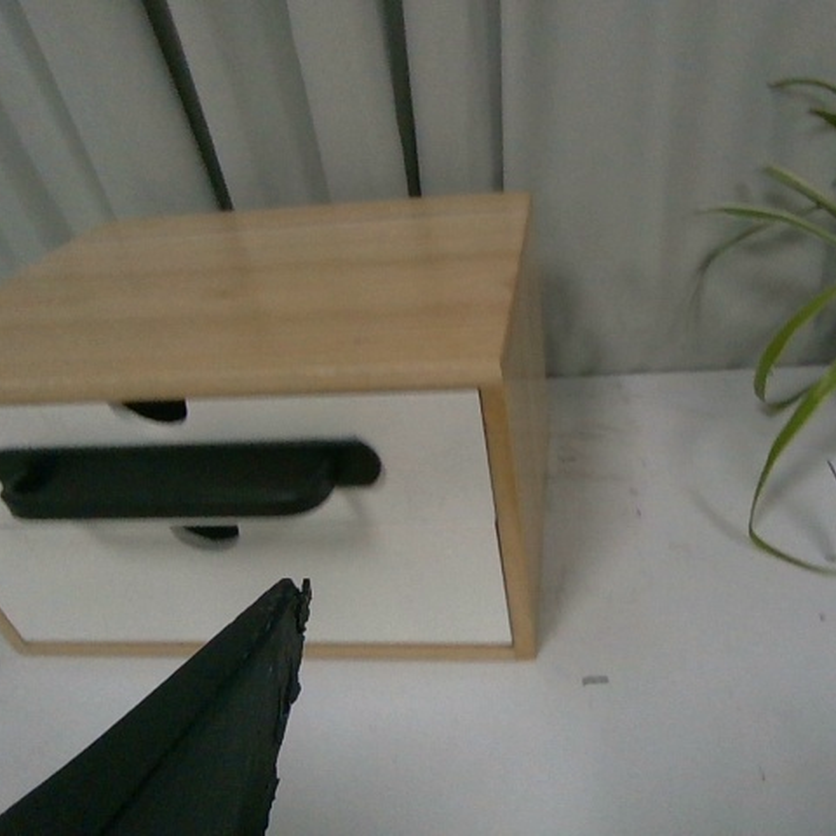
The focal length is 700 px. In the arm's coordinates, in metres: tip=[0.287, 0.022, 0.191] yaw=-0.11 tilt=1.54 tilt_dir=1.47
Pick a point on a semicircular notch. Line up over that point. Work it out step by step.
Semicircular notch: at (155, 413)
Spot straight below the gripper: below the picture
Gap right in the picture ≈ -0.188 m
Gap up in the picture ≈ 0.218 m
Picture right, in the arm's axes = (cos(yaw), sin(yaw)) = (cos(-0.11), sin(-0.11)) = (0.994, -0.110)
Picture up, in the arm's axes = (-sin(yaw), cos(yaw)) = (0.110, 0.994)
Move = gap right × picture right + gap up × picture up = -0.188 × (0.994, -0.110) + 0.218 × (0.110, 0.994) = (-0.163, 0.237) m
New position = tip + move = (0.287, 0.022) + (-0.163, 0.237) = (0.124, 0.259) m
Distance to move = √((-0.163)² + 0.237²) = 0.288 m
Lined up before moving (within 0.02 m)? 0.288 ≥ 0.02, so no
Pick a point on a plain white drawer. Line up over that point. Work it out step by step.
Plain white drawer: at (382, 594)
Spot straight below the gripper: below the picture
Gap right in the picture ≈ -0.098 m
Gap up in the picture ≈ 0.219 m
Picture right, in the arm's axes = (cos(yaw), sin(yaw)) = (cos(-0.11), sin(-0.11)) = (0.994, -0.110)
Picture up, in the arm's axes = (-sin(yaw), cos(yaw)) = (0.110, 0.994)
Move = gap right × picture right + gap up × picture up = -0.098 × (0.994, -0.110) + 0.219 × (0.110, 0.994) = (-0.073, 0.228) m
New position = tip + move = (0.287, 0.022) + (-0.073, 0.228) = (0.214, 0.250) m
Distance to move = √((-0.073)² + 0.228²) = 0.239 m
Lined up before moving (within 0.02 m)? 0.239 ≥ 0.02, so no
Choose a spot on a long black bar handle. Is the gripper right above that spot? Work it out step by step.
Long black bar handle: at (180, 479)
Spot straight below the gripper: below the picture
Gap right in the picture ≈ -0.173 m
Gap up in the picture ≈ 0.193 m
Picture right, in the arm's axes = (cos(yaw), sin(yaw)) = (cos(-0.11), sin(-0.11)) = (0.994, -0.110)
Picture up, in the arm's axes = (-sin(yaw), cos(yaw)) = (0.110, 0.994)
Move = gap right × picture right + gap up × picture up = -0.173 × (0.994, -0.110) + 0.193 × (0.110, 0.994) = (-0.151, 0.211) m
New position = tip + move = (0.287, 0.022) + (-0.151, 0.211) = (0.136, 0.233) m
Distance to move = √((-0.151)² + 0.211²) = 0.259 m
Lined up (within 0.02 m)? 0.259 ≥ 0.02, so no
